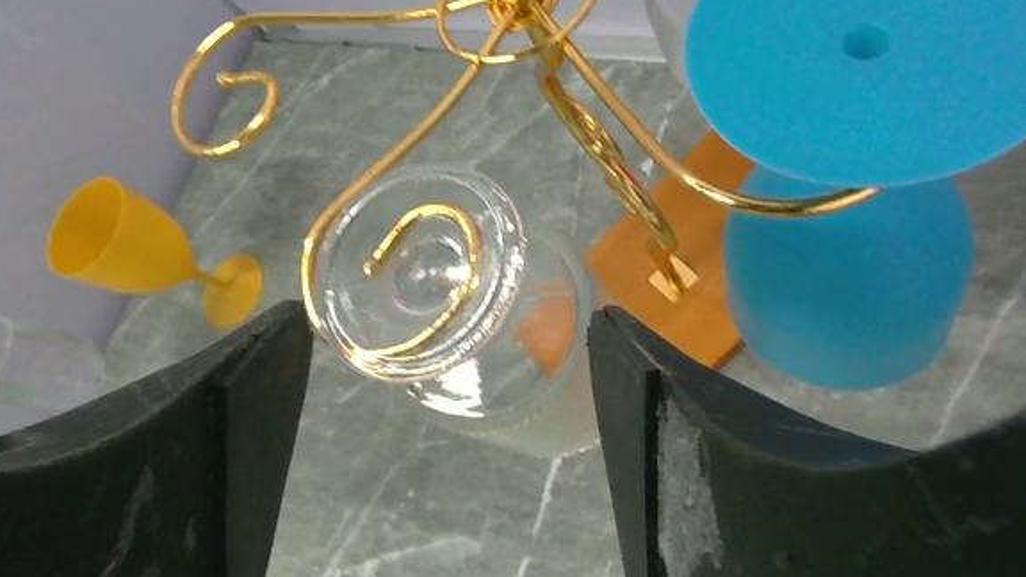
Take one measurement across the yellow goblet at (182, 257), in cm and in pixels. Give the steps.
Physical size ≈ 18.3 cm
Edge pixels: (56, 217), (263, 283)
Apparent size = √((263 − 56)² + (283 − 217)²) = 217 px
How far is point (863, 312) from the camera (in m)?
0.21
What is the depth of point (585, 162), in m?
0.56
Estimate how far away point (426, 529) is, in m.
0.50
